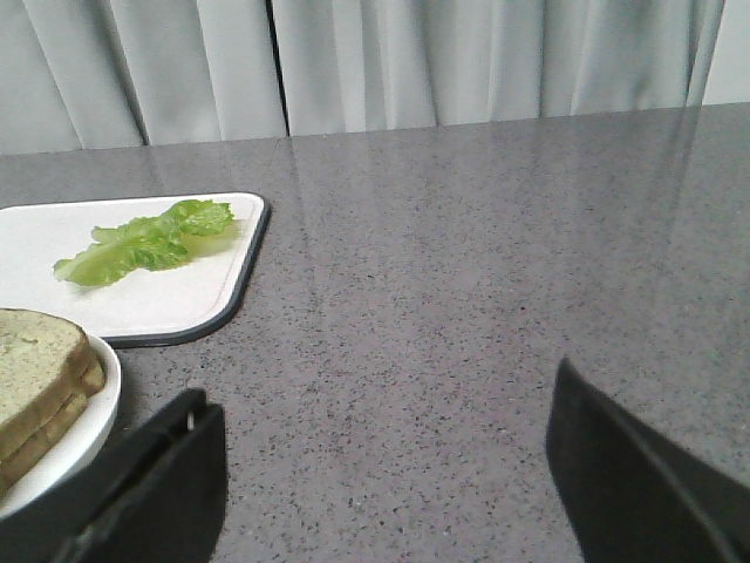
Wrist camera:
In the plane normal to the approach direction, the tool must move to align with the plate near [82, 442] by eighteen centimetres to the left and fifteen centimetres down.
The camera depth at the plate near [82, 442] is thirty-four centimetres.
